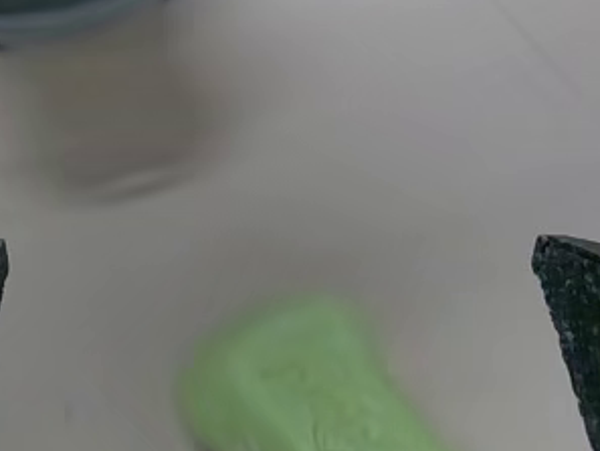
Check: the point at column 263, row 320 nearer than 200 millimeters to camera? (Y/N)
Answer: Y
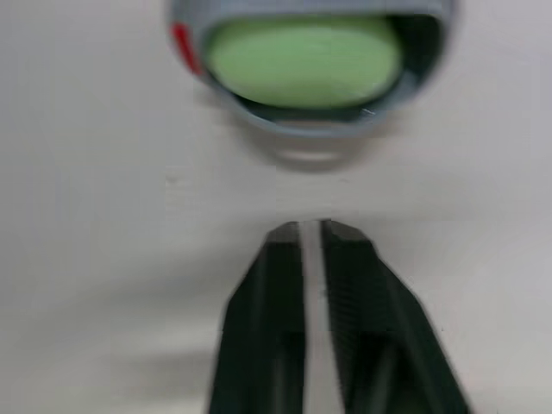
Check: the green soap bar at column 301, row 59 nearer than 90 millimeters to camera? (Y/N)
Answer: Y
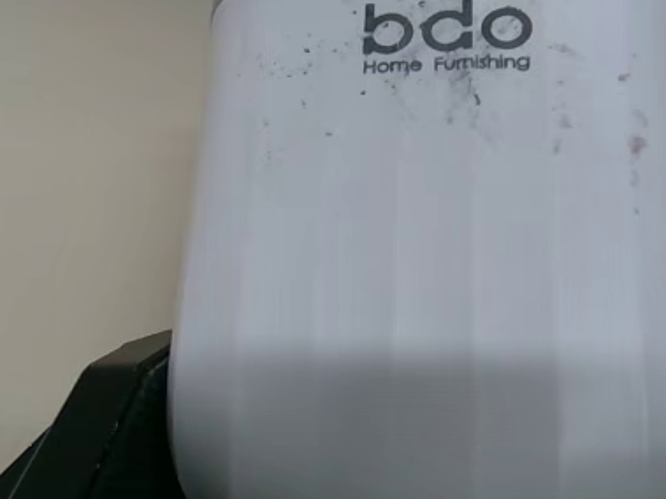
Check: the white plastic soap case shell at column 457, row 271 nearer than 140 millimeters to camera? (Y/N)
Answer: Y
